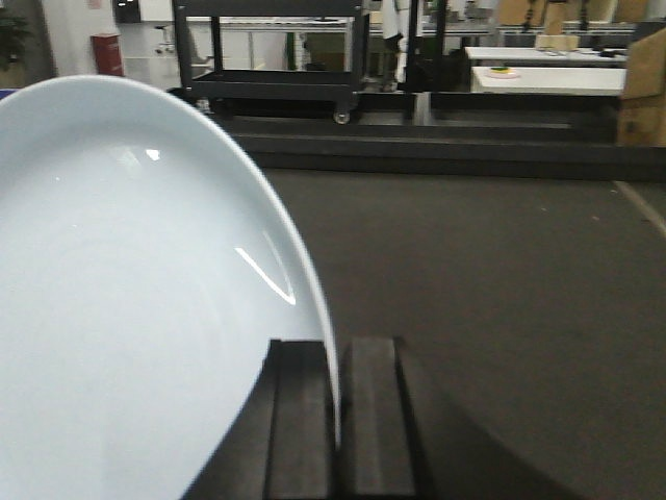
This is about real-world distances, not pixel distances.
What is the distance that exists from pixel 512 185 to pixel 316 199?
415mm

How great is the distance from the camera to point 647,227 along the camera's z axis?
901 mm

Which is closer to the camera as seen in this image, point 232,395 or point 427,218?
point 232,395

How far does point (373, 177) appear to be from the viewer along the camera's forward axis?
46.31 inches

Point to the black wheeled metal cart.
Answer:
(270, 53)

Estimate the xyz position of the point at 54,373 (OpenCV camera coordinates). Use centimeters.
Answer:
(-9.2, 4.6, 17.1)

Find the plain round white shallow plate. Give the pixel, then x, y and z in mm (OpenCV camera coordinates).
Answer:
(124, 311), at (-68, 26, 169)

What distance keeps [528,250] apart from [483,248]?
70 millimetres

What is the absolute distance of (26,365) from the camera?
173 millimetres

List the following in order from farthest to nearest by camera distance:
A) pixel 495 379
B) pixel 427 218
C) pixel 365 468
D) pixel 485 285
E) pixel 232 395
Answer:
pixel 427 218, pixel 485 285, pixel 495 379, pixel 232 395, pixel 365 468

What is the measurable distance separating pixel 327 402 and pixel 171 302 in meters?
0.09

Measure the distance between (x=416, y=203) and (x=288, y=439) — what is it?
972 mm

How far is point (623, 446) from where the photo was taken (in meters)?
0.49

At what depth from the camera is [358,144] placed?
1.15 metres

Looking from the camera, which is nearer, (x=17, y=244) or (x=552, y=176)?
(x=17, y=244)

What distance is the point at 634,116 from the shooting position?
1280 millimetres

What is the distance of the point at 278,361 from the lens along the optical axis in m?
0.10

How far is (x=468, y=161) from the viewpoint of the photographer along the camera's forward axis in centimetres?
113.7

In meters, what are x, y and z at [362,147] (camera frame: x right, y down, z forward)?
(0.064, -0.190, 1.150)
